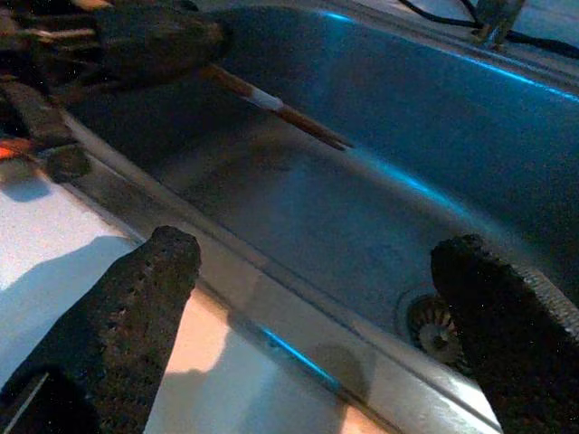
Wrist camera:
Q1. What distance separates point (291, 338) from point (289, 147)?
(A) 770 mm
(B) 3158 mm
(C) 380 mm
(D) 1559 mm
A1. C

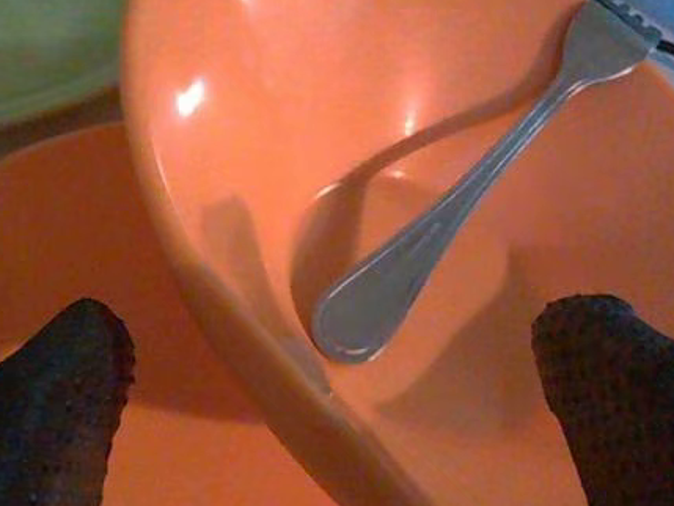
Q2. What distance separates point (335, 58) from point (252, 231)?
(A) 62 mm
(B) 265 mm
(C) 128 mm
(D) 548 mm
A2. A

